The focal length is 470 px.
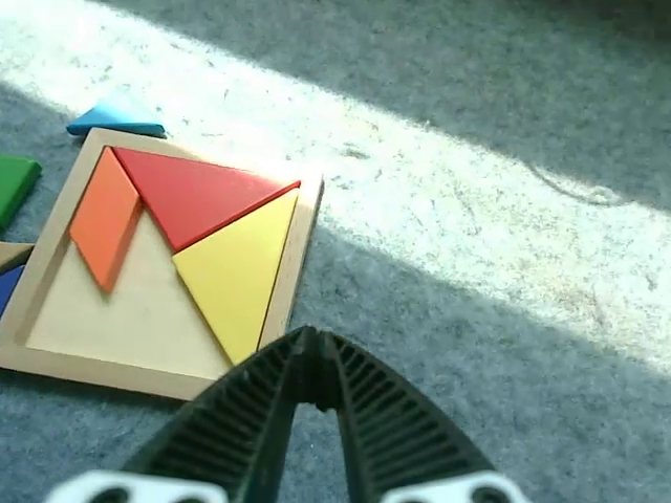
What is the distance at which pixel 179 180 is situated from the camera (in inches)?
9.04

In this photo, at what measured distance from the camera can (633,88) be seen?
28.2 centimetres

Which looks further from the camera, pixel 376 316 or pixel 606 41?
pixel 606 41

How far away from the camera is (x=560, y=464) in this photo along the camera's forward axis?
197 mm

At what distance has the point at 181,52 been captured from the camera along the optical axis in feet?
0.89

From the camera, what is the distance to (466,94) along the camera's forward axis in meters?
0.27

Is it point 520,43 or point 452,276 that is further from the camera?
point 520,43

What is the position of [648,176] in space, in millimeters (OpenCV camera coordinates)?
(163, -41, 257)

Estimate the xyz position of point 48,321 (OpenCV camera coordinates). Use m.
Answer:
(-0.130, 0.030, 0.206)

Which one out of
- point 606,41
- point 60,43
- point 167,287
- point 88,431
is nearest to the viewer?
point 88,431

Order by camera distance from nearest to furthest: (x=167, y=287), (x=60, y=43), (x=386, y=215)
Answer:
(x=167, y=287) < (x=386, y=215) < (x=60, y=43)

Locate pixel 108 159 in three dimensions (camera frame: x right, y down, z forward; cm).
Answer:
(-11.7, -4.5, 23.3)

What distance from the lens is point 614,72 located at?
28.7 cm

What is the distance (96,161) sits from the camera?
0.765 ft

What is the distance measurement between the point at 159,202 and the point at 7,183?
0.242 feet

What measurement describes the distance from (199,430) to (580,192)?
9.12 inches

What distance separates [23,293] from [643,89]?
0.35 meters

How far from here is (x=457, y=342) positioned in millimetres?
215

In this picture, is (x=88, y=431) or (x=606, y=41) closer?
(x=88, y=431)

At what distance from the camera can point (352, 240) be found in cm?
23.3

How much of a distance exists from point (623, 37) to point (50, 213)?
1.137ft

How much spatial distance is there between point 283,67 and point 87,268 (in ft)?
0.49

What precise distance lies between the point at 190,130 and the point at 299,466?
0.18m
